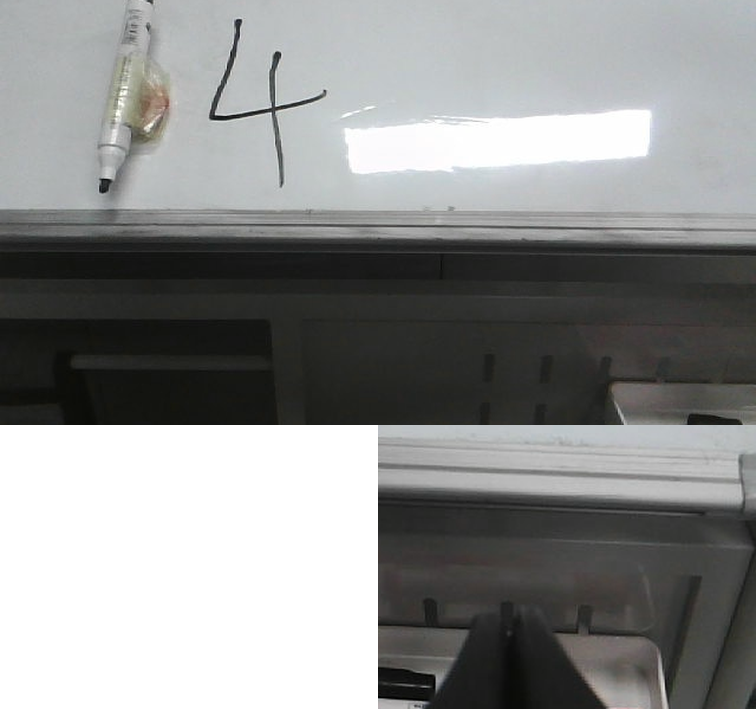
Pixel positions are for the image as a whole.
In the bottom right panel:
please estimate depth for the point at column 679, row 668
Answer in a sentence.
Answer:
The picture puts the point at column 679, row 668 at a depth of 36.5 cm.
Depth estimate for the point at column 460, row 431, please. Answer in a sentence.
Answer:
From where the picture was taken, the point at column 460, row 431 is about 22.4 cm away.
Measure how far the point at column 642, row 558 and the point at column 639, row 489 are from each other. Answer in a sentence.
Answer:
The Euclidean distance from the point at column 642, row 558 to the point at column 639, row 489 measures 7.5 cm.
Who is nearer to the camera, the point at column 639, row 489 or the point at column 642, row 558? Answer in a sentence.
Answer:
Depth-wise, of the point at column 639, row 489 and the point at column 642, row 558, the nearer is the point at column 639, row 489.
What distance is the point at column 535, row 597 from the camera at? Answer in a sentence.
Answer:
As far as I can tell, the point at column 535, row 597 is 33.4 cm from the camera.
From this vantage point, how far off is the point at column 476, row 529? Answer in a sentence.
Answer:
The point at column 476, row 529 has a depth from the camera of 27.7 cm.
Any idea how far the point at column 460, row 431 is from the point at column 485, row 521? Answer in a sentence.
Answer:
The point at column 485, row 521 lies at a distance from the point at column 460, row 431 of about 5.6 cm.
